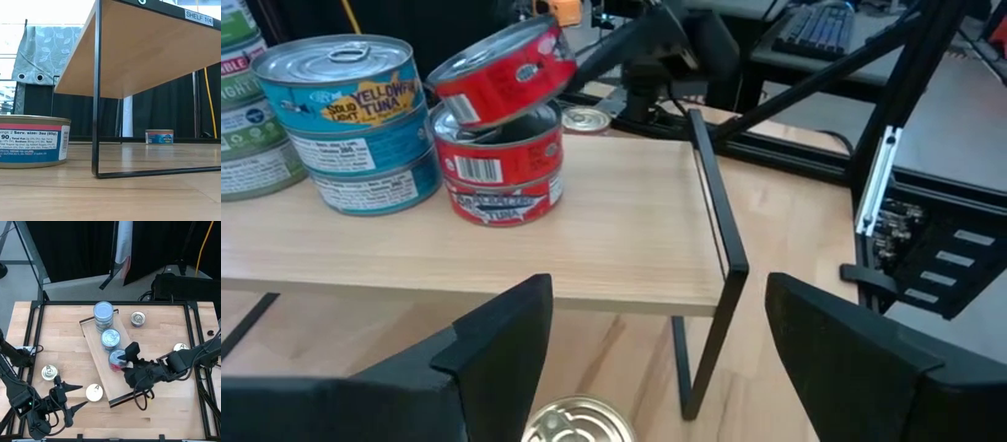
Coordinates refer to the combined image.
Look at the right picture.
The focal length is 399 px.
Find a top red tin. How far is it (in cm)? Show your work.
Location: (503, 71)
Edge pixels: (445, 105), (567, 44)
Apparent size = √((567 − 445)² + (105 − 44)²) = 136 px
Actual size ≈ 7.6 cm
Depth = focal length × actual size / apparent size = 399 × 7.6 / 136 = 22.3 cm
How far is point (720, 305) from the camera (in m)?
0.230
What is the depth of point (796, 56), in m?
0.875
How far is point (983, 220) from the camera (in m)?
0.546
